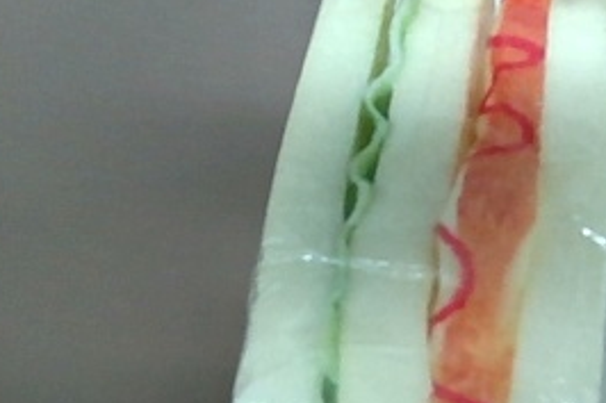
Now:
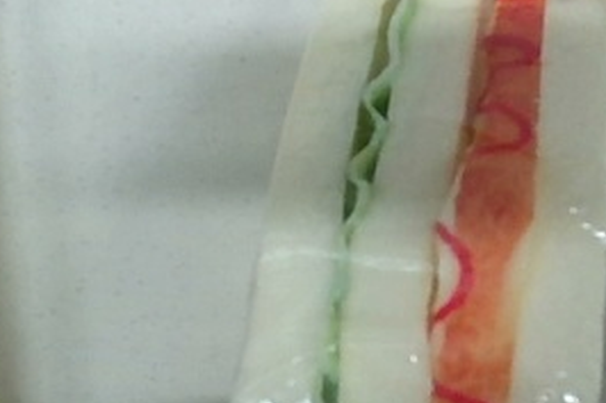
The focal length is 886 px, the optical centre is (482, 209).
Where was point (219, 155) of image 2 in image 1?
hidden
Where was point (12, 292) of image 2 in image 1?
hidden
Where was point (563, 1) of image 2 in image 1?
moved
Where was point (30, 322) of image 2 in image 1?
hidden
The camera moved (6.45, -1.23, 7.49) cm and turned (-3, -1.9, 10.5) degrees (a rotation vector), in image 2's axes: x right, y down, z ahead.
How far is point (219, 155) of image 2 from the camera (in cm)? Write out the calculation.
Same point in image 1: hidden, so can't triangulate
Estimated depth ≈ 17.5 cm
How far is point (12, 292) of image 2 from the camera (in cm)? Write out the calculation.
Same point in image 1: hidden, so can't triangulate
Estimated depth ≈ 17.9 cm
